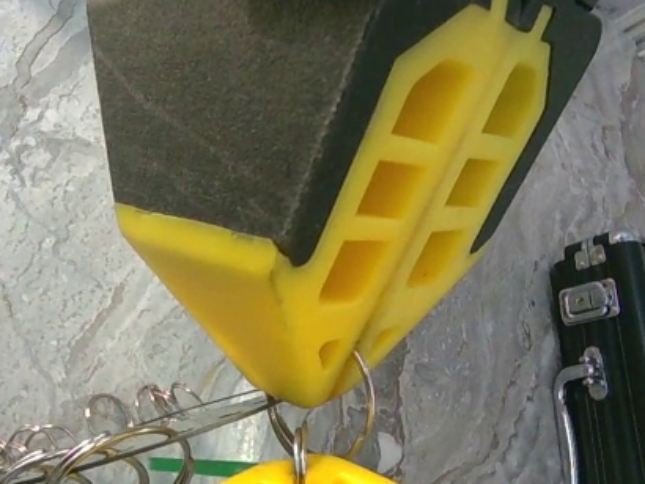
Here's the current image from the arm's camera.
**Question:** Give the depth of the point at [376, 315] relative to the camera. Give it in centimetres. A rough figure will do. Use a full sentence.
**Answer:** The depth of the point at [376, 315] is 9 centimetres.

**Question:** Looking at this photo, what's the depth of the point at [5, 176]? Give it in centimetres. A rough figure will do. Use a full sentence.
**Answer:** The distance between the lens and the point at [5, 176] is 25 centimetres.

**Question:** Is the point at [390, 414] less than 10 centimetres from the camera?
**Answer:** no

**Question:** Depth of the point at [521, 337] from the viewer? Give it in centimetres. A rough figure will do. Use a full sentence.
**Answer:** From where the picture was taken, the point at [521, 337] is about 44 centimetres away.

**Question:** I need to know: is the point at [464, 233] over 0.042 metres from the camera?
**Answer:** yes

